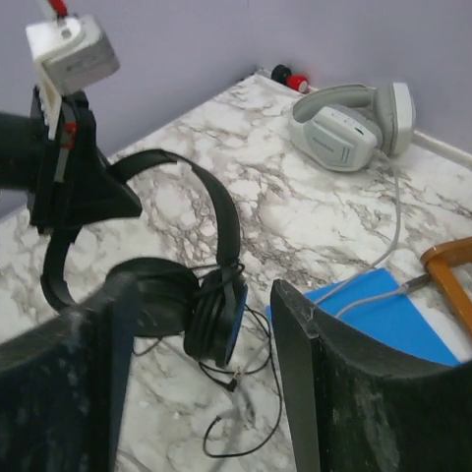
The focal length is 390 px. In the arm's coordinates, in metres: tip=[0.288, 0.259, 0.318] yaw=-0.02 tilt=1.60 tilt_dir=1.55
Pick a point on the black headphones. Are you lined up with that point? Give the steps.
Black headphones: pixel (204, 307)
Spot straight below the gripper: (270, 463)
Error right in the image ≈ -0.021 m
Error up in the image ≈ 0.053 m
Image right, in the arm's axes = (cos(yaw), sin(yaw)) = (cos(-0.02), sin(-0.02)) = (1.000, -0.020)
Image up, in the arm's axes = (-sin(yaw), cos(yaw)) = (0.020, 1.000)
Move = error right * image right + error up * image up = -0.021 * (1.000, -0.020) + 0.053 * (0.020, 1.000) = (-0.020, 0.053) m
New position = tip + move = (0.288, 0.259) + (-0.020, 0.053) = (0.268, 0.312) m
Distance to move = sqrt((-0.020)^2 + 0.053^2) = 0.057 m
Lined up (within 0.02 m)? 0.057 >= 0.02, so no
